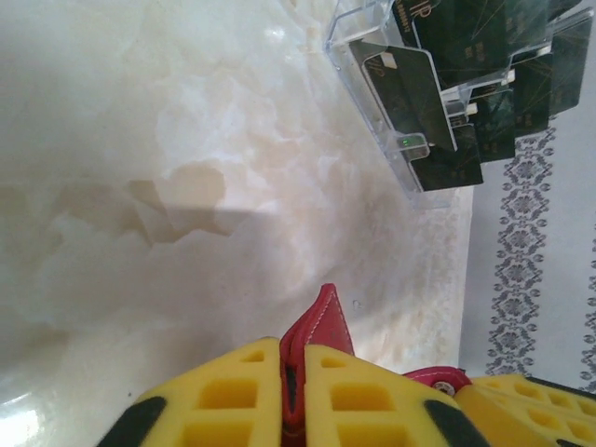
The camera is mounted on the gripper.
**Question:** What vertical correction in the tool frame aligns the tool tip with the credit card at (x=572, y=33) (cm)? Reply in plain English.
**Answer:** The up/down move of the end effector in its own frame that lines it up with the credit card at (x=572, y=33) is 8.2 cm up.

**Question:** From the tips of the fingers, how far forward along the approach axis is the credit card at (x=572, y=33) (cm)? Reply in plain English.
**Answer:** To be level with the credit card at (x=572, y=33), the gripper must still advance 20.1 cm.

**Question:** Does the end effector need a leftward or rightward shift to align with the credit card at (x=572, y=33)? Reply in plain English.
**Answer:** To reach the credit card at (x=572, y=33), the hand has to go right.

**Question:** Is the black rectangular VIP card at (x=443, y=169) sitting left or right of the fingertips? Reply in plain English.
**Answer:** Relative to the end effector, the black rectangular VIP card at (x=443, y=169) falls on the right.

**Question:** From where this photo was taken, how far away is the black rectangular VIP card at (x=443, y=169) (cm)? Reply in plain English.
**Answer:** Looking through the camera, the black rectangular VIP card at (x=443, y=169) is about 30.1 cm away.

